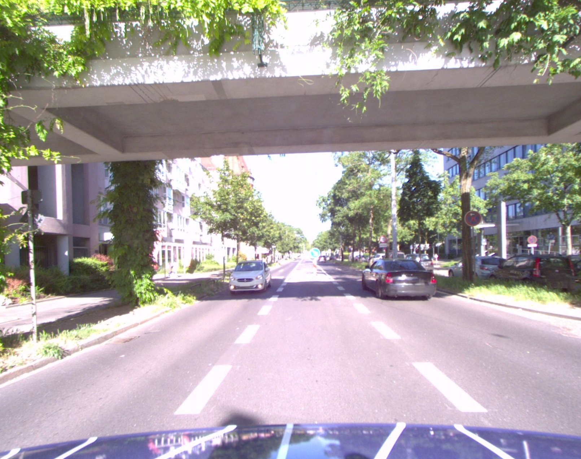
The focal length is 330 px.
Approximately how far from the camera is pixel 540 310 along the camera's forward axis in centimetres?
917

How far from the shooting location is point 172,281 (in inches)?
831

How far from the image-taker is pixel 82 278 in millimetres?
15423

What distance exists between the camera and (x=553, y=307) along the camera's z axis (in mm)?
9288

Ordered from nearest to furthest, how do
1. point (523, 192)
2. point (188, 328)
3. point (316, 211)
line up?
point (188, 328), point (523, 192), point (316, 211)

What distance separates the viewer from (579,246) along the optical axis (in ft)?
33.9

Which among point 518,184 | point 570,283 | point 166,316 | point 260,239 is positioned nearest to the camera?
point 166,316

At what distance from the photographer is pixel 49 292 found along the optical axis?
12.8 m

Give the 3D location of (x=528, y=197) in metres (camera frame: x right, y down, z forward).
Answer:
(19.93, -2.62, 27.81)

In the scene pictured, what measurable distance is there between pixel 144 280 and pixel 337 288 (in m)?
9.19

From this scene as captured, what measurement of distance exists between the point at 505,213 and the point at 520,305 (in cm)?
3772

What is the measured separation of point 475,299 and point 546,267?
3173 millimetres

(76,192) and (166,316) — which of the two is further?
(76,192)

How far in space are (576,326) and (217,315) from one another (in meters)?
9.28

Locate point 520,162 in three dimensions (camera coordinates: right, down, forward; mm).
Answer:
(17686, -5039, 25884)

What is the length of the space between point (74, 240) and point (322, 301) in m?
17.4

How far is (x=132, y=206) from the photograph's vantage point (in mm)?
10246

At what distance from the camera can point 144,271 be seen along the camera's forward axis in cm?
1043

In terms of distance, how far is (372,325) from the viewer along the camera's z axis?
25.7 ft

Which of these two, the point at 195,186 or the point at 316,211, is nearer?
the point at 195,186

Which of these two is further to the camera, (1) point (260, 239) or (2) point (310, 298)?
(1) point (260, 239)

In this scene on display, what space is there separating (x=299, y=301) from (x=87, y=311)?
701 centimetres

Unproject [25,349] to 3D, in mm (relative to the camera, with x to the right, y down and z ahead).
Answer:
(-4954, 2249, 5967)
